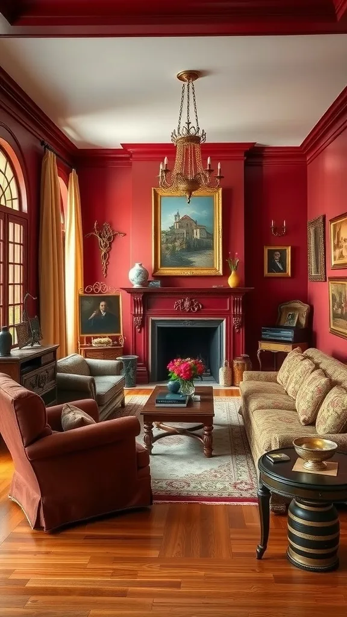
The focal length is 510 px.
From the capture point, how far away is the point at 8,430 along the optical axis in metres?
3.53

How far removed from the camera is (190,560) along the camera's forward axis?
9.88 ft

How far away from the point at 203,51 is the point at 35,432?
3.74 m

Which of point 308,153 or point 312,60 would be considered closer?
point 312,60

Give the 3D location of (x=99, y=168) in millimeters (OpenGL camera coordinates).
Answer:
(-1261, 2394, -8680)

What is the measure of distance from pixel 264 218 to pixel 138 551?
254 inches

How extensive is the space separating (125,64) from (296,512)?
4.39 m

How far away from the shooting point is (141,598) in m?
2.66

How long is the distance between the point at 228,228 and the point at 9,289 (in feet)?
12.4

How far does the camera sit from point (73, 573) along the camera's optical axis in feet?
9.50

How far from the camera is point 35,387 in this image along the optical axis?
5008 mm

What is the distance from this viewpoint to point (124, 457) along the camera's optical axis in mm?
3588

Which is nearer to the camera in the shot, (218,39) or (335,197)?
(218,39)

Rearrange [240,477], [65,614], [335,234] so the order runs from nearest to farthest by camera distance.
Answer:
[65,614]
[240,477]
[335,234]

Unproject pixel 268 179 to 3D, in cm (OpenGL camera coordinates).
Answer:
(161, 216, -854)

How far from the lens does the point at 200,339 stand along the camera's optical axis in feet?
28.8

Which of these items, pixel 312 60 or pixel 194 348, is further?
pixel 194 348

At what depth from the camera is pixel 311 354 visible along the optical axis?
588 centimetres

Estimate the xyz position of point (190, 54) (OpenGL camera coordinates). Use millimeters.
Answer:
(164, 2424, -4848)

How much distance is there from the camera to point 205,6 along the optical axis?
3.99 m

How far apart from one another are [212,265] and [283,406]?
3.87 metres

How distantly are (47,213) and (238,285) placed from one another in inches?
126

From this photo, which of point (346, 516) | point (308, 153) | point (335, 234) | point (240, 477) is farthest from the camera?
point (308, 153)
